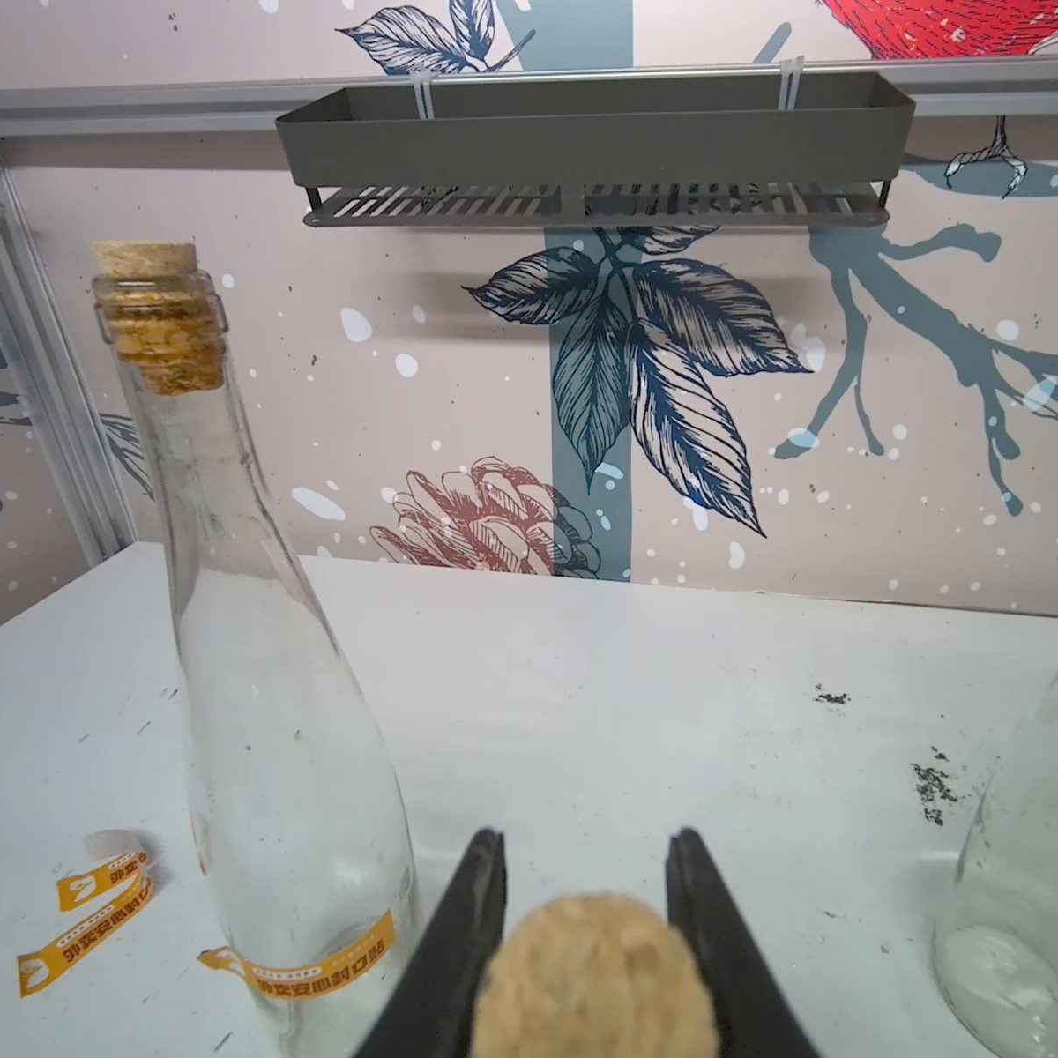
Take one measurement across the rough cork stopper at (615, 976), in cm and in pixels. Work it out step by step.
True size ≈ 2.4 cm
Edge pixels: (486, 976), (699, 976)
Apparent size = 699 - 486 = 213 px
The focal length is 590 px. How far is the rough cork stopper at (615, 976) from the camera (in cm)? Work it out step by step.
Depth = focal length * true size / apparent size = 590 * 2.4 / 213 = 6.6 cm
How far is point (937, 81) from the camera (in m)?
0.423
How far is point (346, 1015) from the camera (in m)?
0.251
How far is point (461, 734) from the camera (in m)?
0.452
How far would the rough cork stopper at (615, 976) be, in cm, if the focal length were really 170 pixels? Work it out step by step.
Depth = focal length * true size / apparent size = 170 * 2.4 / 213 = 1.9 cm
